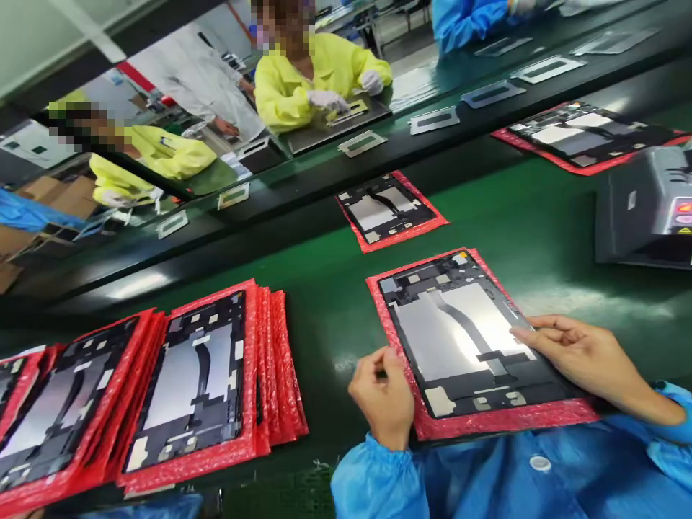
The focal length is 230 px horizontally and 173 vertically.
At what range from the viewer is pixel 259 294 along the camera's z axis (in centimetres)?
41.3

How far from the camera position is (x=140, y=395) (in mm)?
363

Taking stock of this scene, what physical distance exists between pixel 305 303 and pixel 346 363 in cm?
15.7

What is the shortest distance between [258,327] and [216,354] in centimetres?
6.8

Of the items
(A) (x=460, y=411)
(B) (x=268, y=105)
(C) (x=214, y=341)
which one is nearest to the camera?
(A) (x=460, y=411)

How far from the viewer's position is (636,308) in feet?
0.830

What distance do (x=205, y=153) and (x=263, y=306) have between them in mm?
1065

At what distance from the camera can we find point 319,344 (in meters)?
0.401

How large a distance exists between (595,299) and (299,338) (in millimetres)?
458

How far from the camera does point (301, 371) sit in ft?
1.280

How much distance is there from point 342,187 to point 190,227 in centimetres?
73.8

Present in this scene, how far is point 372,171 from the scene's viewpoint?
2.070 ft

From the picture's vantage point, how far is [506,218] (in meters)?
0.382

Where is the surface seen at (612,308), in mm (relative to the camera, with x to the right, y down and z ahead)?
(348, 84, 263)

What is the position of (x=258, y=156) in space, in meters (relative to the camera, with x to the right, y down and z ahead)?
(-0.302, -0.478, 0.833)

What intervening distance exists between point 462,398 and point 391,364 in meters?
0.092

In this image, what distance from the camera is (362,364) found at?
29.1 cm

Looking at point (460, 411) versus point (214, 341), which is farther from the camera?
point (214, 341)

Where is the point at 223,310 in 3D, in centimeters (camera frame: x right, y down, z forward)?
(-20.2, 11.3, 39.8)

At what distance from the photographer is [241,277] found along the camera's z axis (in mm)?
563

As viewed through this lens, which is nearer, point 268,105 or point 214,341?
point 214,341

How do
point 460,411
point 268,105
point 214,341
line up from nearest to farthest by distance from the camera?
point 460,411, point 214,341, point 268,105
